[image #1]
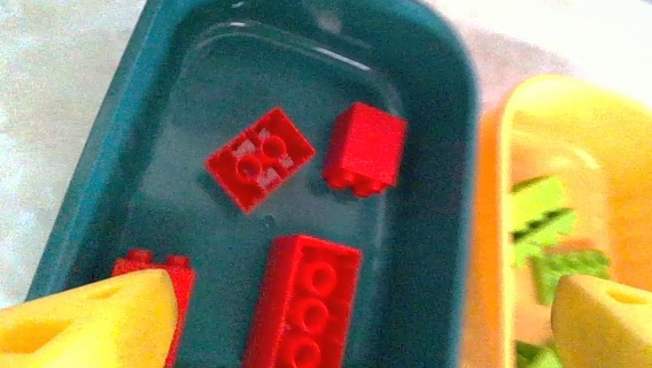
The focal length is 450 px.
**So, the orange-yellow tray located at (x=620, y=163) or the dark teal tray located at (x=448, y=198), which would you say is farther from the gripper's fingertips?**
orange-yellow tray

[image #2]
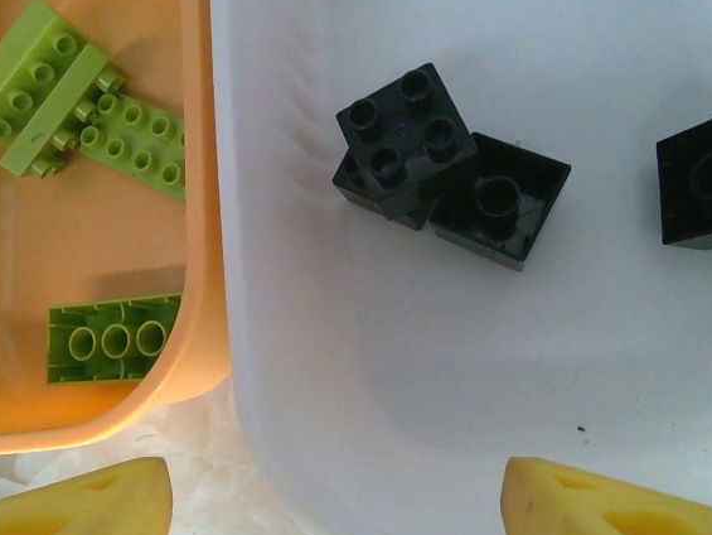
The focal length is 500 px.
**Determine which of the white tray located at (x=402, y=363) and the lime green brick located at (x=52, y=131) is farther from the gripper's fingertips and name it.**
lime green brick

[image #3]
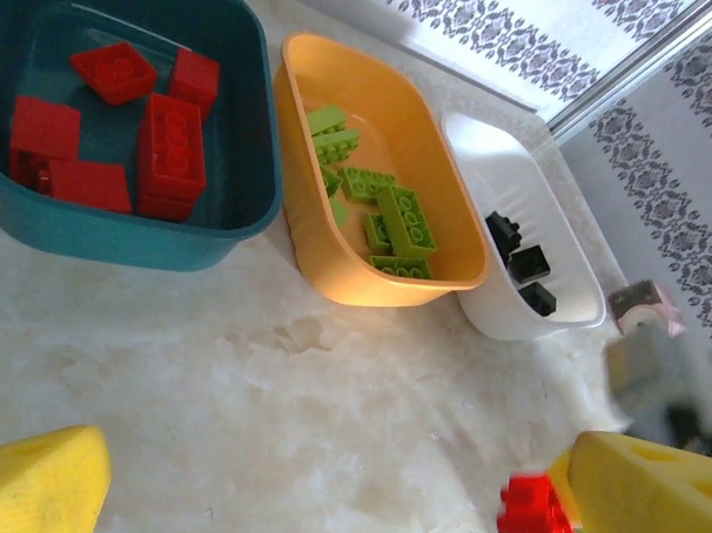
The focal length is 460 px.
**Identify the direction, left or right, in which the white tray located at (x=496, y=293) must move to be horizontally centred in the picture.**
left

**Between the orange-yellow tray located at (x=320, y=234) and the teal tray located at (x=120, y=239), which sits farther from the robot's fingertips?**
orange-yellow tray

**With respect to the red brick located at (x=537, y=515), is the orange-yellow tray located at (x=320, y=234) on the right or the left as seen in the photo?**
left

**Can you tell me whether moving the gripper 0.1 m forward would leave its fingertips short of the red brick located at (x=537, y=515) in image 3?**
No.

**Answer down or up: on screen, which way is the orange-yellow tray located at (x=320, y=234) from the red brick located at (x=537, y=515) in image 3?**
up

